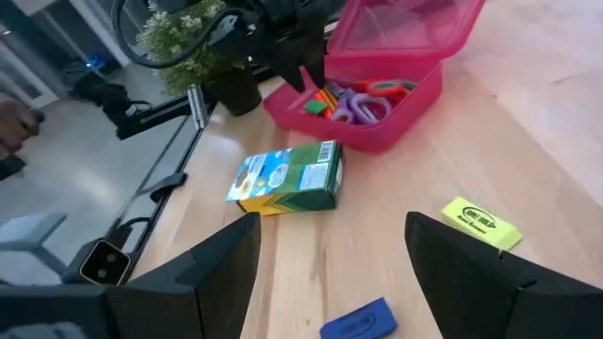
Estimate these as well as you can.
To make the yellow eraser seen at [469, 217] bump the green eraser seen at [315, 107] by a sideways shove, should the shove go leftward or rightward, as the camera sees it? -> leftward
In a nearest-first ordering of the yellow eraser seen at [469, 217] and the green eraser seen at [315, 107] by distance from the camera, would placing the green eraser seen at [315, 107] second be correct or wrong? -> correct
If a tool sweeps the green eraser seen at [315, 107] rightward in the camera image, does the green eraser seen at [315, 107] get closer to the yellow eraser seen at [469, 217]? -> yes
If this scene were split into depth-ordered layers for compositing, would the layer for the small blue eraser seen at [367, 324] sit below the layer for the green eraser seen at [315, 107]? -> no
